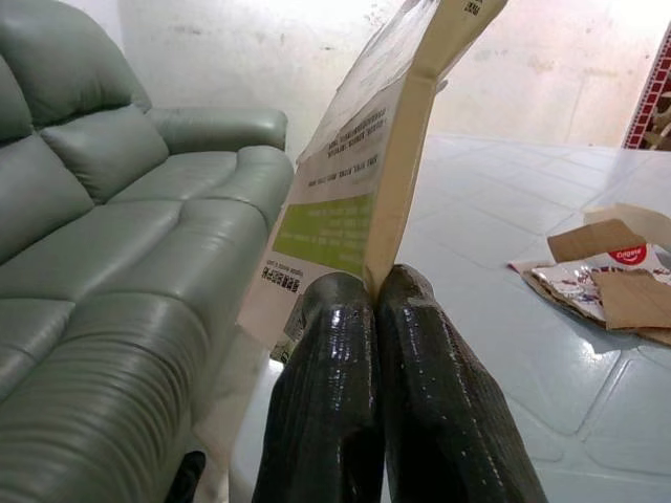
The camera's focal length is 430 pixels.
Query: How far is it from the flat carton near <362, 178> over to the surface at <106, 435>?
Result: Just about 624 mm.
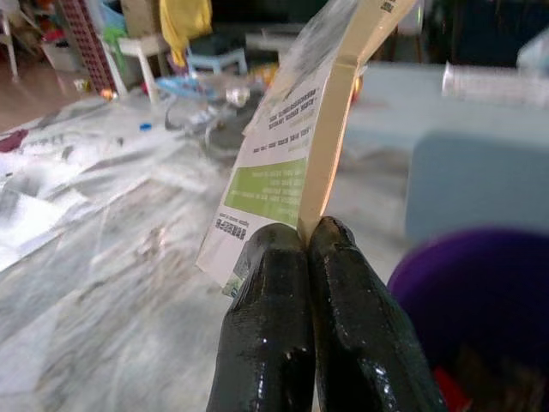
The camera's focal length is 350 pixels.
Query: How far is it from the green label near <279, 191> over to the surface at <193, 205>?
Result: Just about 1280 mm.
